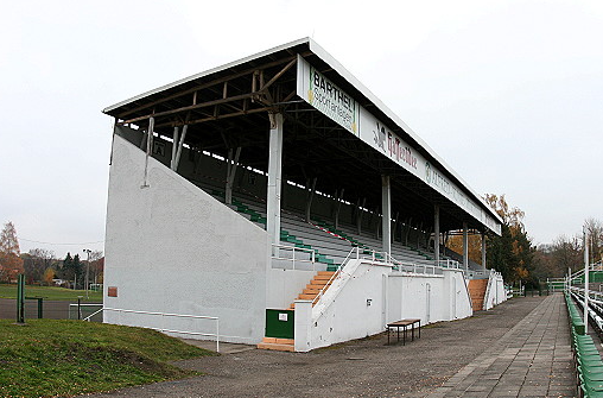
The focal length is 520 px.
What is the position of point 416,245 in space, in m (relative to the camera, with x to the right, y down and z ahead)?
(11.94, 4.82, 53.15)

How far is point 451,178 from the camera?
34778 mm

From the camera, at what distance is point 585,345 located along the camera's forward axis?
8628 millimetres

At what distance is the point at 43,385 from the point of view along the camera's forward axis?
8.22 metres

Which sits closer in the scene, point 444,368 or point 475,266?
point 444,368

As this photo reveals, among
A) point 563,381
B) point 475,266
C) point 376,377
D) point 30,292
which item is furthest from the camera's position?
point 30,292

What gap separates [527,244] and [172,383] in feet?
228

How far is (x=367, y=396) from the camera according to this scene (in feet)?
28.6

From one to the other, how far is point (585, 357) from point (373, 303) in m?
12.4

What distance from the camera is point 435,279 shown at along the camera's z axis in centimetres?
2698

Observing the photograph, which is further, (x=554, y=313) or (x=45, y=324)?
(x=554, y=313)

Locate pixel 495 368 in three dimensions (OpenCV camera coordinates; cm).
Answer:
(414, 362, 1077)

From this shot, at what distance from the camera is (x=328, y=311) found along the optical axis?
1609cm

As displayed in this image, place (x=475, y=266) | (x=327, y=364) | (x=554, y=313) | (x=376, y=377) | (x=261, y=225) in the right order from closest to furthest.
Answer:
(x=376, y=377), (x=327, y=364), (x=261, y=225), (x=554, y=313), (x=475, y=266)

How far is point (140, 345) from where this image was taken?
1292cm

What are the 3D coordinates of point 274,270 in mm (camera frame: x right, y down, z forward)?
(-856, 2296, 16604)

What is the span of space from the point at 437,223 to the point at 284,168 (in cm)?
1467

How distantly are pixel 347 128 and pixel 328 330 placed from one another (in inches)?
295

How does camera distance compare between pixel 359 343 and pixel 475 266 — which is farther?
pixel 475 266

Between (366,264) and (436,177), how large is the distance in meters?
14.0

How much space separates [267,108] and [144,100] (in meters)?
5.79

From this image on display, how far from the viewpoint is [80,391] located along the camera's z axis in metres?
8.39

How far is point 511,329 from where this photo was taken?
21544 mm
